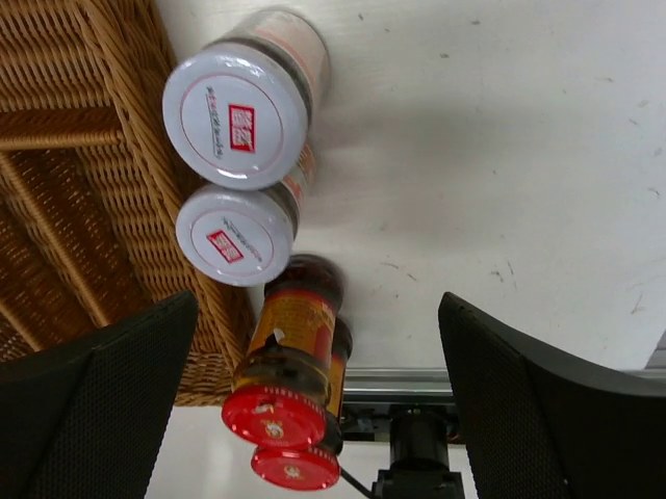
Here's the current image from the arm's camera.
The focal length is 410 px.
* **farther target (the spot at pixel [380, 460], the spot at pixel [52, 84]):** spot at pixel [380, 460]
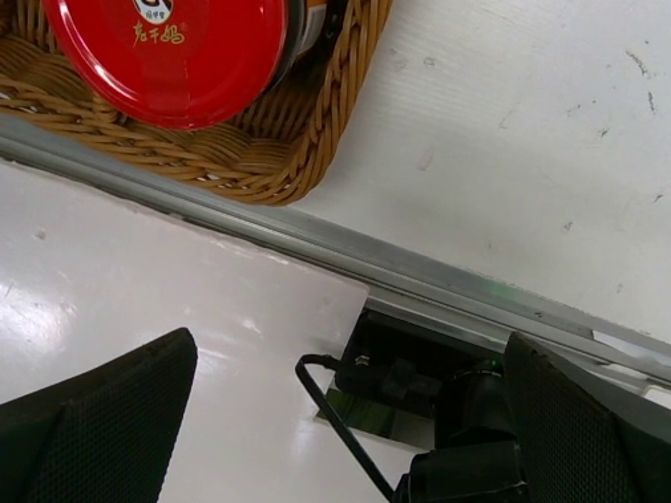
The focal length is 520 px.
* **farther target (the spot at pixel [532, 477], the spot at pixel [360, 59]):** spot at pixel [360, 59]
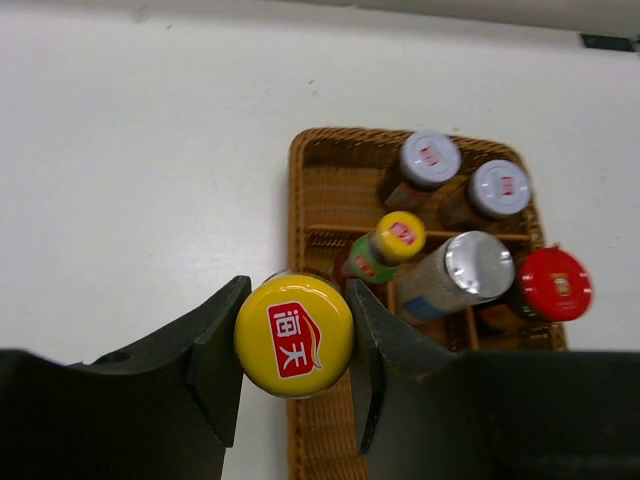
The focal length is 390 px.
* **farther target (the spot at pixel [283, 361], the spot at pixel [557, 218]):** spot at pixel [557, 218]
